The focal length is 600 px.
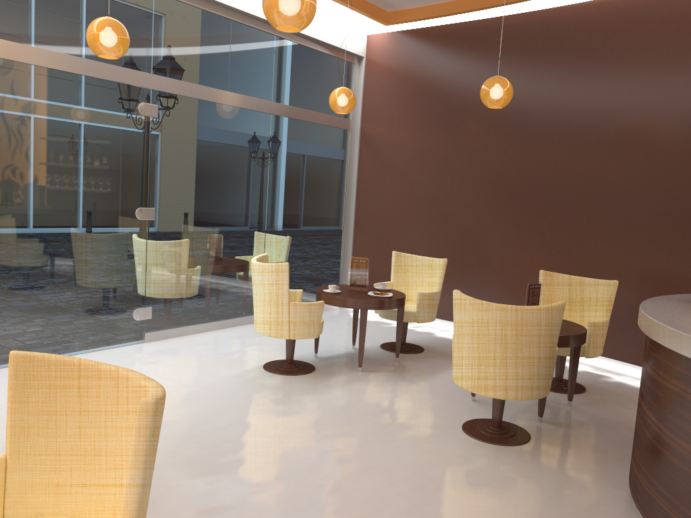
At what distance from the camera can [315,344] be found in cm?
589

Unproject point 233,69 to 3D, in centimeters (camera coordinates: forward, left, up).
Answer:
(653, 122, 207)

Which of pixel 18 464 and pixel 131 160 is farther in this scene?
pixel 131 160

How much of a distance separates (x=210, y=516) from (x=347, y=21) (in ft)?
21.6

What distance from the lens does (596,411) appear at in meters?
4.86

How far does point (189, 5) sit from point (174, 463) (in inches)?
178

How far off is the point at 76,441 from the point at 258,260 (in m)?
3.49

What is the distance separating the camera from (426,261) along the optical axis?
6.64 m

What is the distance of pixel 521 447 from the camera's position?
13.2ft

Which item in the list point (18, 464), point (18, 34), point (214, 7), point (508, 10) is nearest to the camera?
point (18, 464)

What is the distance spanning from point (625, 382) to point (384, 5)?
5.20 metres

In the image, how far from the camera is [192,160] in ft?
20.5

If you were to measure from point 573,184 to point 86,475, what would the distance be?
576 centimetres

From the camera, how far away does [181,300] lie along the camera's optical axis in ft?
20.8

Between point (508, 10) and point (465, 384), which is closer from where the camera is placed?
point (465, 384)

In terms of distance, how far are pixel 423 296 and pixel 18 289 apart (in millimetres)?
3690

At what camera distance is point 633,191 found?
19.7 feet

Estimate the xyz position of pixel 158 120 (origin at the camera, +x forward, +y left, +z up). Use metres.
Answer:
(5.86, 1.83, 1.36)

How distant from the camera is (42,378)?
2.04 metres

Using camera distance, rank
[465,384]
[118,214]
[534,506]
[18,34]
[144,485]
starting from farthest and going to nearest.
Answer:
[118,214], [18,34], [465,384], [534,506], [144,485]

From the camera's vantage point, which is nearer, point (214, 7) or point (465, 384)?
point (465, 384)

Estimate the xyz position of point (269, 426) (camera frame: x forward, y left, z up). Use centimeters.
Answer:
(411, 52, -115)

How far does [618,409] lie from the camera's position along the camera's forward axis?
16.2 feet
